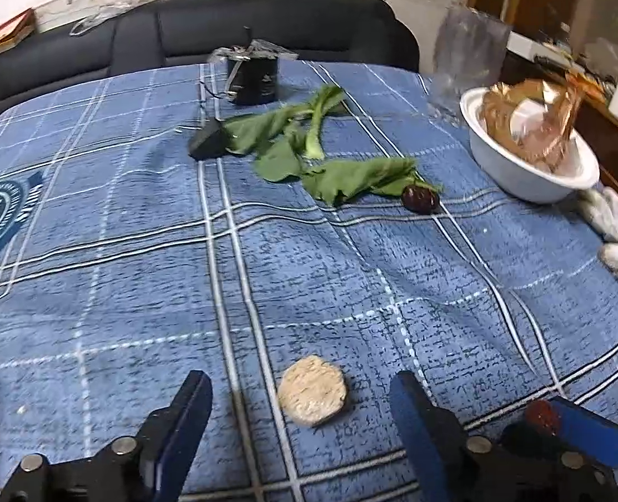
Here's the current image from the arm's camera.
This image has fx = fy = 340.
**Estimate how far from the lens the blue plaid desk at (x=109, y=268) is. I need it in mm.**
Its depth is about 173 millimetres.

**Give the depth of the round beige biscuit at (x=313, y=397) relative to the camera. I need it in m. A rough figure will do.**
It's about 0.12 metres away.

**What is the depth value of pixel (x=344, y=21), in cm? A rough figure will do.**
About 100 centimetres from the camera.

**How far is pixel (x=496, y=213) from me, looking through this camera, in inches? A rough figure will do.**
About 9 inches from the camera.

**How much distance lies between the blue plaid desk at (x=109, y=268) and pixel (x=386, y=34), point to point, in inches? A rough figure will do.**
I get 47 inches.

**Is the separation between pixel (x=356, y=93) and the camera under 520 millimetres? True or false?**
True

